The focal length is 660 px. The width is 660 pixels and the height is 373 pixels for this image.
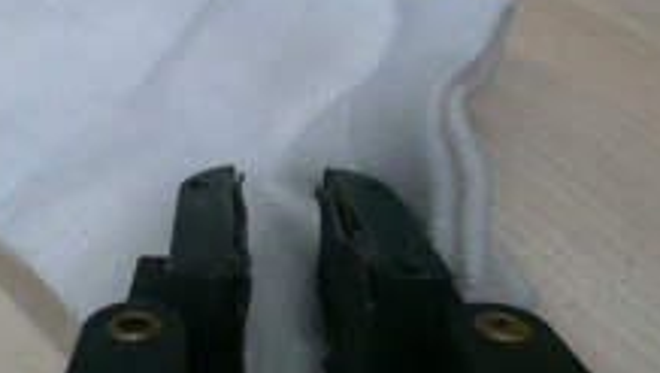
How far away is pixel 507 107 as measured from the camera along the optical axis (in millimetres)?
132

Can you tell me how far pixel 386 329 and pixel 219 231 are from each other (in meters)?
0.022

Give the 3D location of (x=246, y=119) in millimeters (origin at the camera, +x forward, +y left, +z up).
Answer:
(107, 14, 11)

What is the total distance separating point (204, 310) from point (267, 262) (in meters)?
0.025

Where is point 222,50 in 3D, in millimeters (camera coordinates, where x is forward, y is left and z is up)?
(115, 19, 24)

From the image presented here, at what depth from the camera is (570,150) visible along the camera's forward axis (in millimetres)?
129

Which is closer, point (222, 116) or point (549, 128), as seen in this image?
point (222, 116)

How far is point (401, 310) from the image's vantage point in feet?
0.241

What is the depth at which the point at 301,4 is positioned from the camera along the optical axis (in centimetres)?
11.6

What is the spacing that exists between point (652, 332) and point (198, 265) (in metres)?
0.080

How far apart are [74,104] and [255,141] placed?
39 millimetres

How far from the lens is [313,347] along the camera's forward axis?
0.302ft

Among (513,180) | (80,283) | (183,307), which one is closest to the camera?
(183,307)

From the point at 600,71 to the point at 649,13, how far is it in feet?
0.057

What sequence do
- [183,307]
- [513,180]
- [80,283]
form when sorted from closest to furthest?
[183,307] < [80,283] < [513,180]

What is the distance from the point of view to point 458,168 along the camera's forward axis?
9.7 cm

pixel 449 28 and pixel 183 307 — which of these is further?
pixel 449 28

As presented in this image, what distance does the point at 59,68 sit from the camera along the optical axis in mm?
122

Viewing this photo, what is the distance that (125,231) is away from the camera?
0.097 metres

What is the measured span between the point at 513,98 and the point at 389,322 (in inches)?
2.88

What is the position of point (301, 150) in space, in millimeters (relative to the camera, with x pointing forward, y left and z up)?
(102, 5, 6)

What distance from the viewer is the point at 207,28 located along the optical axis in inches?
4.72

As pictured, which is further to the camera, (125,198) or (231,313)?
(125,198)
